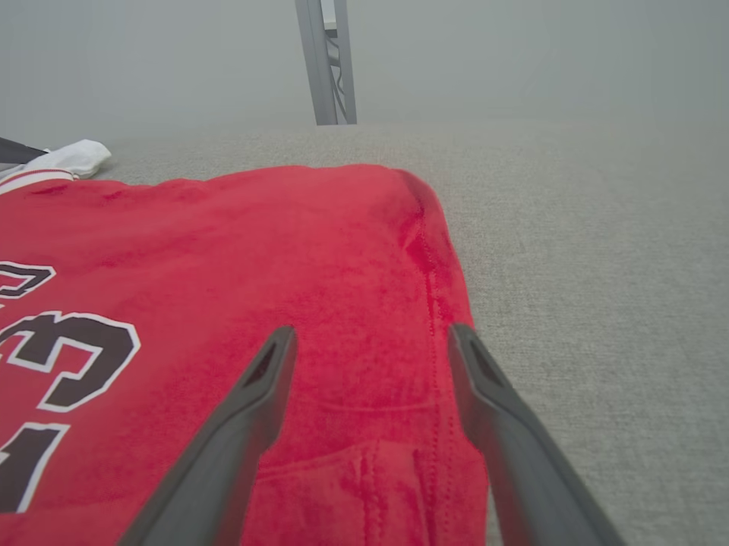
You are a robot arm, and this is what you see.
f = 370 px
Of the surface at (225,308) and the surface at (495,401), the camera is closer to the surface at (495,401).
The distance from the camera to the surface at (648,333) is 140 millimeters.
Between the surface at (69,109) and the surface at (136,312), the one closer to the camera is the surface at (136,312).
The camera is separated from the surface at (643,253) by 175 millimeters.
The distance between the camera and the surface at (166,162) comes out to 299 millimeters.
